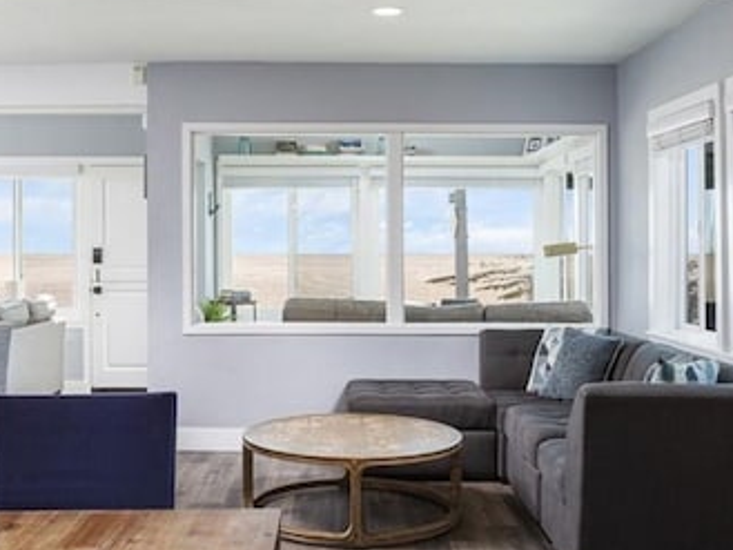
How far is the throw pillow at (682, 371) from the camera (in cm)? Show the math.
Endpoints: (647, 370), (719, 372)
Physical size ≈ 30.8 cm
Apparent size = √((719 - 647)² + (372 - 370)²) = 72 px
Focal length ≈ 850 px
Distance from the camera = focal length × physical size / apparent size = 850 × 30.8 / 72 = 363.6 cm
